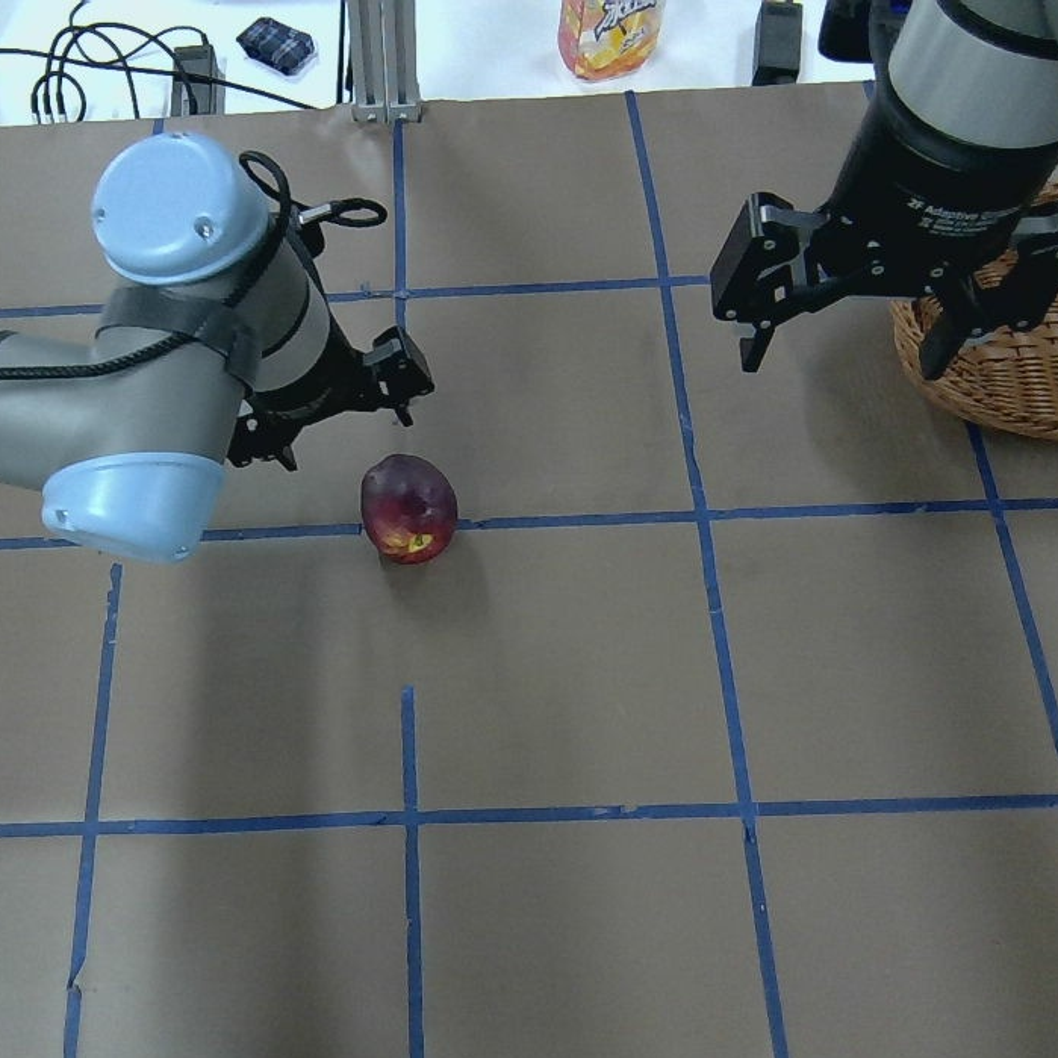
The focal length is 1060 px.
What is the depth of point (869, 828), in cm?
76.6
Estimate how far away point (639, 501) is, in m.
0.88
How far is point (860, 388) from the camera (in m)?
0.91
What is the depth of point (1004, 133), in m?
0.38
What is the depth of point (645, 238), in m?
0.99
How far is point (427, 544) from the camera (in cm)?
84.0
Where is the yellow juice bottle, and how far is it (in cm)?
(598, 40), 113.9 cm
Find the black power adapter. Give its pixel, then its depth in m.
(777, 58), 1.137 m
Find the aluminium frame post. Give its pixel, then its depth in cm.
(385, 82), 102.5 cm
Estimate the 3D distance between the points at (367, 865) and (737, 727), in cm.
29.8
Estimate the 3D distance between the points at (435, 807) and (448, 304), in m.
0.46
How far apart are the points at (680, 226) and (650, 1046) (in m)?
0.70
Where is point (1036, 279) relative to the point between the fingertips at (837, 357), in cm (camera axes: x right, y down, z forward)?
5.3, -2.1, -8.2
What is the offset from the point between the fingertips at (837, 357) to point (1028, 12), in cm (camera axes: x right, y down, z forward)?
-3.2, -7.3, -21.5
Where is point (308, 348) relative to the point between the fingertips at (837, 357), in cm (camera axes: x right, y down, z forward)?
-28.1, -1.3, 4.5
